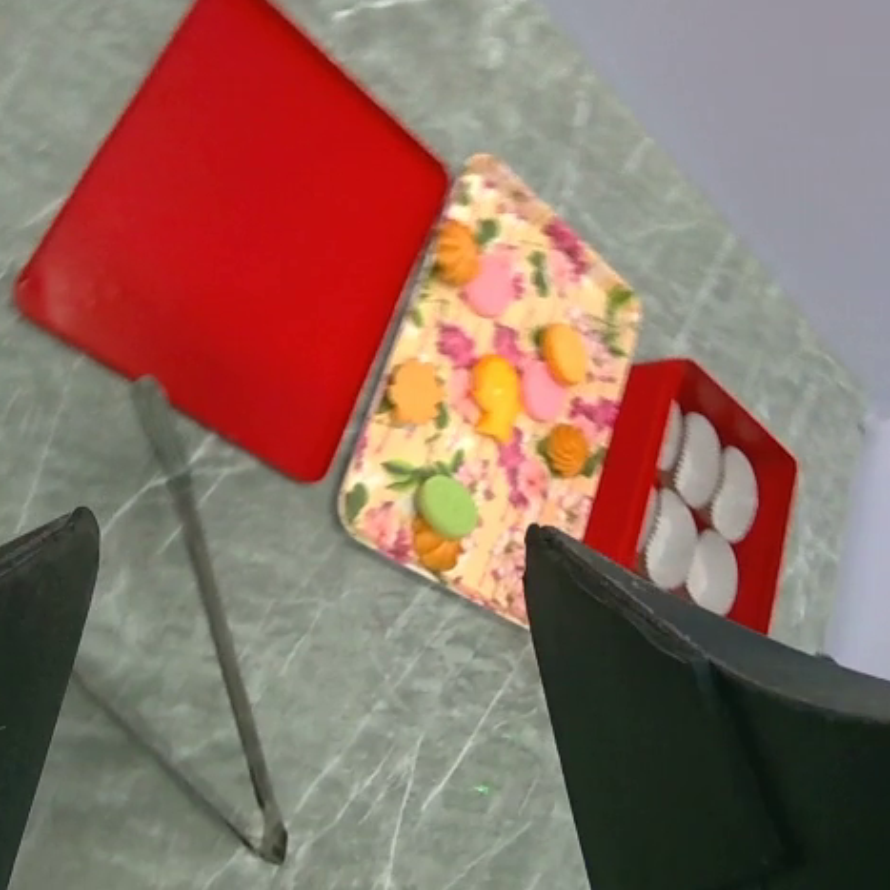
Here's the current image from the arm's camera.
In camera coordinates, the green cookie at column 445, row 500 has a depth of 486 mm.
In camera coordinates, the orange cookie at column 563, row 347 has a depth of 562 mm.
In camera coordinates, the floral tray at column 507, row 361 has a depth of 543 mm.
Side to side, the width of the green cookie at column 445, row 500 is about 44 mm.
